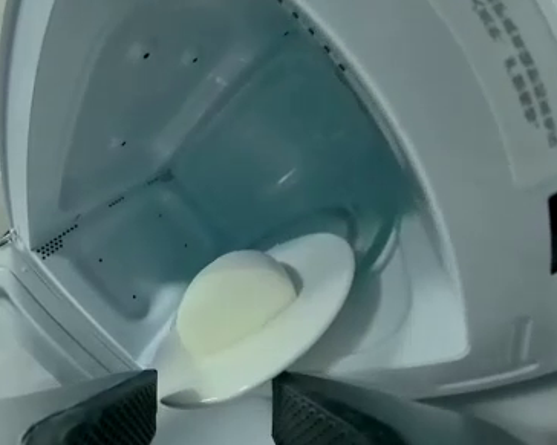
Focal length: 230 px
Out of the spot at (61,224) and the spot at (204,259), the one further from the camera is the spot at (204,259).
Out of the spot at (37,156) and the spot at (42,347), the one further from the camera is the spot at (42,347).
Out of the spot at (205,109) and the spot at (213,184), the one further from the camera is the spot at (213,184).
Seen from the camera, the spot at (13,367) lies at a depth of 91 mm.
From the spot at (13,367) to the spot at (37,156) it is 199 mm.
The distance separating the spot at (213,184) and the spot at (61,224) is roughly 222 mm.
